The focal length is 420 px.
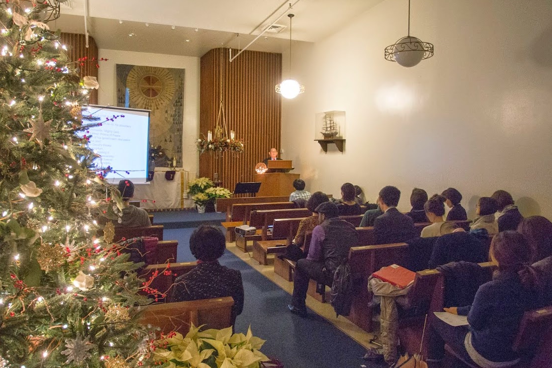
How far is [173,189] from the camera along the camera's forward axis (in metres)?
9.79

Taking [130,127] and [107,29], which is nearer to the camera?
[130,127]

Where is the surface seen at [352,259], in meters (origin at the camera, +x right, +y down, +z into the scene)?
(0.61, 0.61, 3.33)

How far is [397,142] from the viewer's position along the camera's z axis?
21.3 feet

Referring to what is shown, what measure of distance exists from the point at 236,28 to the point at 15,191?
6.84m

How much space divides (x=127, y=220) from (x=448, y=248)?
255cm

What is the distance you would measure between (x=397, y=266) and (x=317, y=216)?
1.27 metres

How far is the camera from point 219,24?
7123mm

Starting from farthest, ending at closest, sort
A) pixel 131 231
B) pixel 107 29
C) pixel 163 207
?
pixel 163 207 > pixel 107 29 > pixel 131 231

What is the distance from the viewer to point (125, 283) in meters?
1.31

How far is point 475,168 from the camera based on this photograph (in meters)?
5.24

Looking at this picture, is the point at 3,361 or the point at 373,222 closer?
the point at 3,361

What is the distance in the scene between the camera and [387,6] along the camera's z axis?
6.66 metres

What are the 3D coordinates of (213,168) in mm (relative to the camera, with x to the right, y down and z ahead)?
(-1531, -356, 9976)

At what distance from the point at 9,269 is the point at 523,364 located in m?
2.32

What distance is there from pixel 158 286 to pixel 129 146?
4034 millimetres

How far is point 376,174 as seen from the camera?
691 cm

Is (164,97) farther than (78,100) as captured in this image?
Yes

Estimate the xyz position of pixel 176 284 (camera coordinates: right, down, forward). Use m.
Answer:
(-0.56, 0.57, 2.27)

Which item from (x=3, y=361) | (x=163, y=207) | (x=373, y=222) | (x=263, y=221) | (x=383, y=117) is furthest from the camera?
(x=163, y=207)

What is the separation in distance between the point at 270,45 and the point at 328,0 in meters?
3.37

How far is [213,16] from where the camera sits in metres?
6.73

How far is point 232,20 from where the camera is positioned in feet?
22.7
